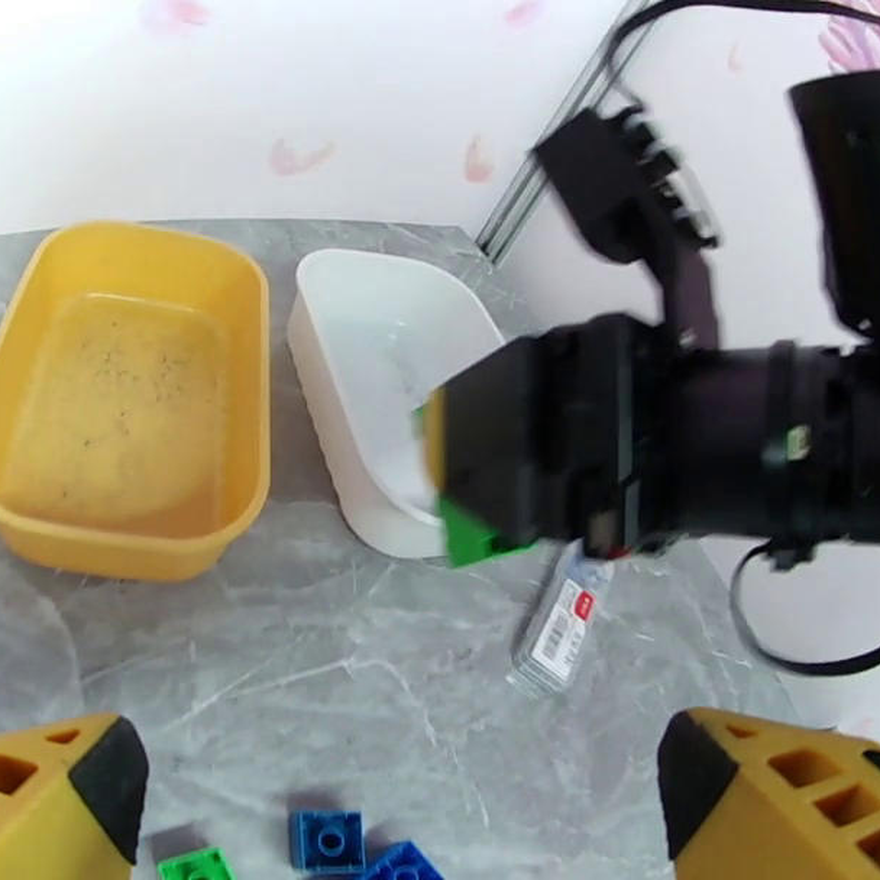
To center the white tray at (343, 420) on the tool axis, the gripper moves 36 millimetres left and 60 millimetres down.
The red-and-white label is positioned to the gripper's right.
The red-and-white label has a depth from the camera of 390 millimetres.
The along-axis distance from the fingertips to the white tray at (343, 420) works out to 264 millimetres.
